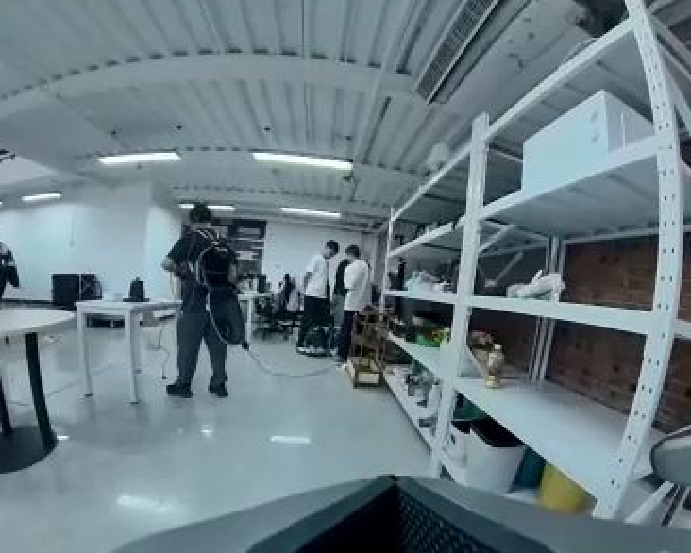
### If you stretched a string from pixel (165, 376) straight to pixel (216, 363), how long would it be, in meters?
0.748

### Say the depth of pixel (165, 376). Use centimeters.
249.1

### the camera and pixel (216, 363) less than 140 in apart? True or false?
true

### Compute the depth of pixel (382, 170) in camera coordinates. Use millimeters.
4433

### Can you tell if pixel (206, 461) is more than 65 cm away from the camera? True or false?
true

